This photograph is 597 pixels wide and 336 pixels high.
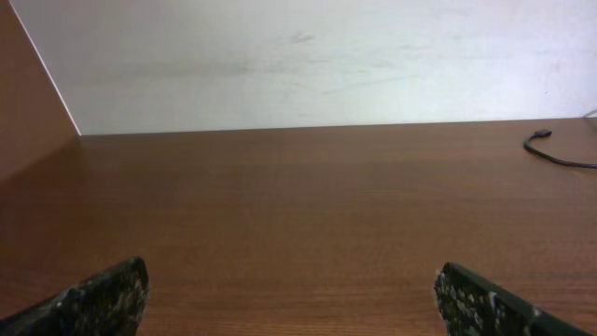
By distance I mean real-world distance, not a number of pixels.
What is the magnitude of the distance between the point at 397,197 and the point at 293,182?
0.150m

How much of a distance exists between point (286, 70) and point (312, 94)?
0.221ft

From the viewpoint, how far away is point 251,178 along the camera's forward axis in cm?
47.2

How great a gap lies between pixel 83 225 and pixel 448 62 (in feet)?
2.098

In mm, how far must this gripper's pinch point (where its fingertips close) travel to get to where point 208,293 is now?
236

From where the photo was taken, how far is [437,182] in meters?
0.428

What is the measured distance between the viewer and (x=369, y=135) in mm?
573

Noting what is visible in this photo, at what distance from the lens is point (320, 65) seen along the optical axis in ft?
1.871

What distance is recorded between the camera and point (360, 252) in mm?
327

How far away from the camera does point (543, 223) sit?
34.3cm

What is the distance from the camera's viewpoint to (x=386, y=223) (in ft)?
1.192

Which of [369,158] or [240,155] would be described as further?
[240,155]

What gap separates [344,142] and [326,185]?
144mm

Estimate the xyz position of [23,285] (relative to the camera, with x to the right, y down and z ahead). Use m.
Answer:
(-0.295, 0.124, 0.321)

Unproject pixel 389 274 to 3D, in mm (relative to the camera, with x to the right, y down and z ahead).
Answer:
(89, 105, 299)

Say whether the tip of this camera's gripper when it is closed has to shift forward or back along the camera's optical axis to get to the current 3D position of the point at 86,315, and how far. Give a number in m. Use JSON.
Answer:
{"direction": "back", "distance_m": 0.029}

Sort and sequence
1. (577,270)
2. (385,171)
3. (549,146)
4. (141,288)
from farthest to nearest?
(549,146) > (385,171) > (577,270) > (141,288)

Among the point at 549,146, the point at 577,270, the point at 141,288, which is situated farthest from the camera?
the point at 549,146

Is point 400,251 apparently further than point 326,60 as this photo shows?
No

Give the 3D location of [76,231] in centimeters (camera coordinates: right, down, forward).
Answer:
(-29.2, 8.2, 39.2)

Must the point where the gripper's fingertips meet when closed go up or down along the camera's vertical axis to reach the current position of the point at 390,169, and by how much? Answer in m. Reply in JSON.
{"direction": "up", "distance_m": 0.033}

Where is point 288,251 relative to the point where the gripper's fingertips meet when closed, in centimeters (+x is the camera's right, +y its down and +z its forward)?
(-1.1, 5.8, 24.0)

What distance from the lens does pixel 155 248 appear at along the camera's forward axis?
0.354 m

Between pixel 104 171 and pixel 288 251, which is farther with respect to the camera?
pixel 104 171

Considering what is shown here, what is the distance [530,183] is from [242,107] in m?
0.505

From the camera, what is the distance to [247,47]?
564 millimetres

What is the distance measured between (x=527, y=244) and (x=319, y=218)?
0.743 ft
